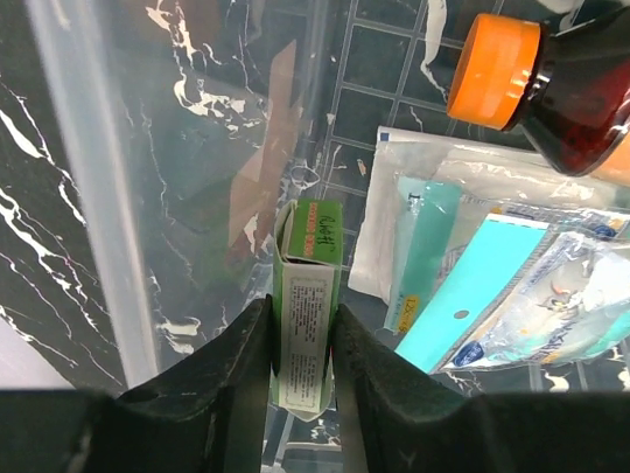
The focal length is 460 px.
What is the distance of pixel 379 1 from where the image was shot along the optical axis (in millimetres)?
149

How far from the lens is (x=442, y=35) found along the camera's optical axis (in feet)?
0.495

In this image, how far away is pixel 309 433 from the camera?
13.64 inches

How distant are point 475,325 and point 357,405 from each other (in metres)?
0.093

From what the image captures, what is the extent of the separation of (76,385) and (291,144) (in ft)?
1.102

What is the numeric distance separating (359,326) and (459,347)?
6.4 cm

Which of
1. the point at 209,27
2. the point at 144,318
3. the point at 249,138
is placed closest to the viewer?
the point at 209,27

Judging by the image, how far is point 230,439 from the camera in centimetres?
7.1

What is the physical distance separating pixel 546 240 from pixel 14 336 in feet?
1.299

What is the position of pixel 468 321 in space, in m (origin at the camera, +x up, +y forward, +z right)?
(-0.028, 0.150, 0.050)

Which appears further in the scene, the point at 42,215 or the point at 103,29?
the point at 42,215

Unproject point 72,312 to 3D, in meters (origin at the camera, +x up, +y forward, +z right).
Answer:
(-0.054, 0.317, -0.171)

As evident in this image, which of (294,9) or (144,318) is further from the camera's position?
(144,318)

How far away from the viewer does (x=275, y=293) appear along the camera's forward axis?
0.397ft

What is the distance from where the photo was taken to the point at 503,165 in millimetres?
162

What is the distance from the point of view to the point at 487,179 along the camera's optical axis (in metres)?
0.163

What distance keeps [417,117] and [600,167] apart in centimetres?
6.7

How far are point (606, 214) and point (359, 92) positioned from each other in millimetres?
92

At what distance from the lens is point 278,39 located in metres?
0.164

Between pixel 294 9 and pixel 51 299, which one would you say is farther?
pixel 51 299

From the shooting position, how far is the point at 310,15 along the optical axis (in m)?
0.156

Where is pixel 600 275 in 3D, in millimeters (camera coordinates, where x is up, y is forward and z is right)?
(-12, 140, 87)

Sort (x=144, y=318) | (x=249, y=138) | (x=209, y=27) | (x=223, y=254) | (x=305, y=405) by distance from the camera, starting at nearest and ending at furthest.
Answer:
(x=305, y=405)
(x=209, y=27)
(x=249, y=138)
(x=223, y=254)
(x=144, y=318)
